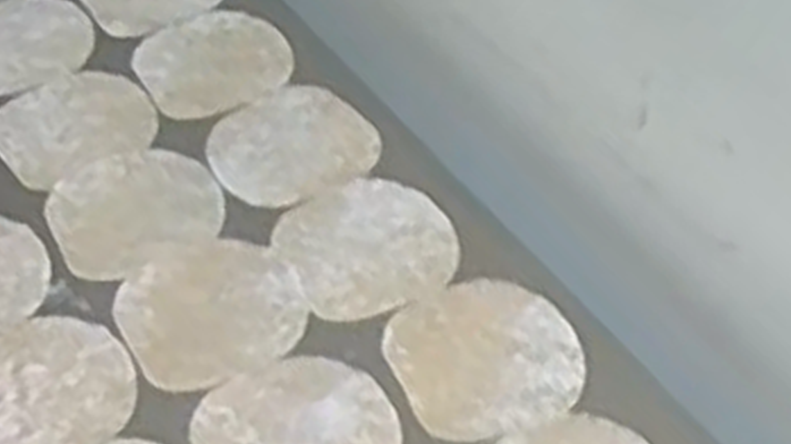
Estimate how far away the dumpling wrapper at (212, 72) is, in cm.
78.5
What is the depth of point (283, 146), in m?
0.73
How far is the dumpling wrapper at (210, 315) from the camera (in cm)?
64.9
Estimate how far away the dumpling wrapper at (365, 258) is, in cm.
68.1
